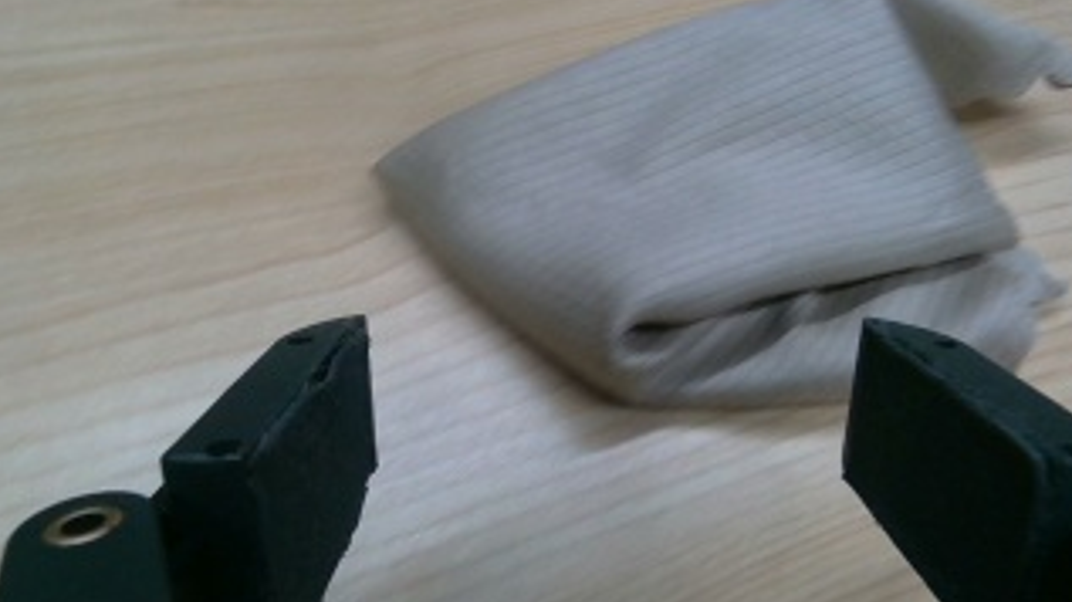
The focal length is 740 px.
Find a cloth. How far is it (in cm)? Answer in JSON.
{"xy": [745, 224], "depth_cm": 13.8}
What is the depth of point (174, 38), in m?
0.192
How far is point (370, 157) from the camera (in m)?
0.173
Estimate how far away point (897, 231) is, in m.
0.141
